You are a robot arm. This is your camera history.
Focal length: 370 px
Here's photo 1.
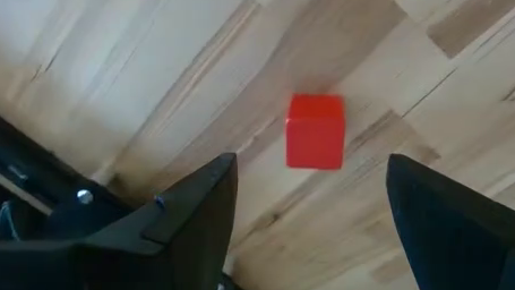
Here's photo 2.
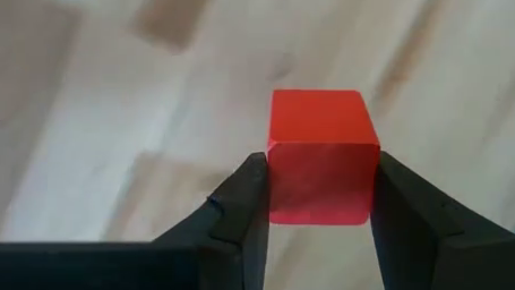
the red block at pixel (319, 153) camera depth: 9 cm
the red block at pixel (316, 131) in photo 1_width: 3 cm
